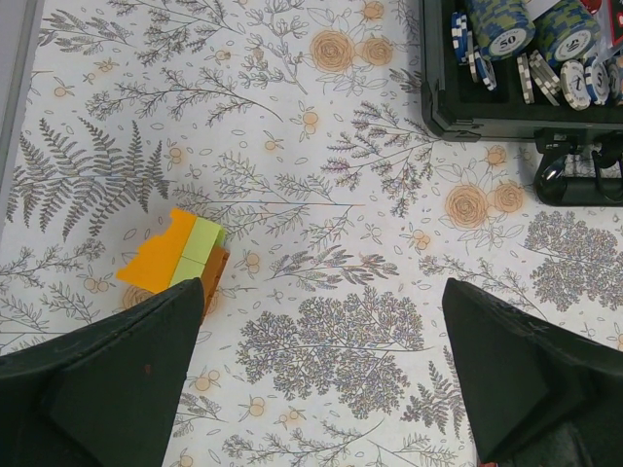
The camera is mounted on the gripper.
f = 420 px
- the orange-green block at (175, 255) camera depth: 313 millimeters
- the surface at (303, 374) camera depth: 341 millimeters
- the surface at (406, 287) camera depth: 353 millimeters
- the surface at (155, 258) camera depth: 313 millimeters
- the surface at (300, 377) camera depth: 340 millimeters
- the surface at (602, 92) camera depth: 330 millimeters
